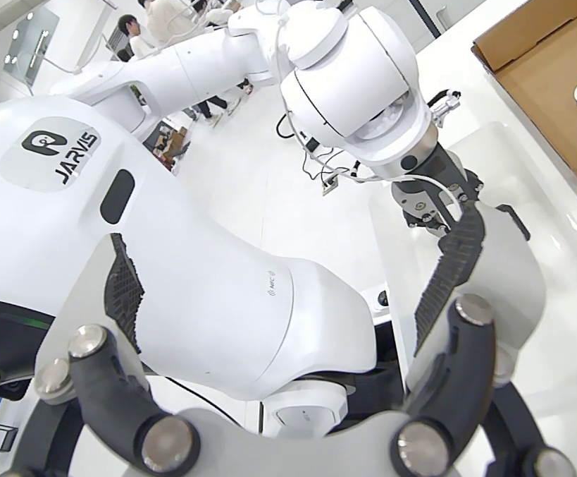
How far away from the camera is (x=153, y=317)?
1.192ft

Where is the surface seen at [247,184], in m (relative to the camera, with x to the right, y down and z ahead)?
(-0.357, -0.435, 2.783)

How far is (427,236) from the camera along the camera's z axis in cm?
50.0

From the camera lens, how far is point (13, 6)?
436.0 centimetres

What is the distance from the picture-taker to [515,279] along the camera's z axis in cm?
7.7

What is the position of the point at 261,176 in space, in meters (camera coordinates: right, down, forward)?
(-0.230, -0.477, 2.628)

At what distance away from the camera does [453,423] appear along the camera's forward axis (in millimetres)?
62

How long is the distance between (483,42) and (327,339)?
0.51 meters

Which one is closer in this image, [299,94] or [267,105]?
[299,94]

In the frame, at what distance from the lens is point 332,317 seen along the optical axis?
0.51 metres

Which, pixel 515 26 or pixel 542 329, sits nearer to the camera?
pixel 542 329

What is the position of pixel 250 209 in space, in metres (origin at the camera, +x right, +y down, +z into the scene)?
(-0.303, -0.212, 2.532)

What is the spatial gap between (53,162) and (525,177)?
1.755 feet

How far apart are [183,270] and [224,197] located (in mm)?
2761

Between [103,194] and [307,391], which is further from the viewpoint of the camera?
[307,391]

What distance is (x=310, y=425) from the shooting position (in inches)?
20.54

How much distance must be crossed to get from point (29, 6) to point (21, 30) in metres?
0.67

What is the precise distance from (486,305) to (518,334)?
0.036ft

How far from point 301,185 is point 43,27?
568.8 centimetres

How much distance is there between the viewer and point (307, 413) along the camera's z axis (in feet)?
1.70

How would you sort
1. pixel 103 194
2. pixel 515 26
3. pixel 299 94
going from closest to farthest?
pixel 299 94 → pixel 103 194 → pixel 515 26

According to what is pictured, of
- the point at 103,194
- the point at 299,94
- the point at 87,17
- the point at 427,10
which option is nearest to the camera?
the point at 299,94

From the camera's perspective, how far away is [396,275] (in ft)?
1.42
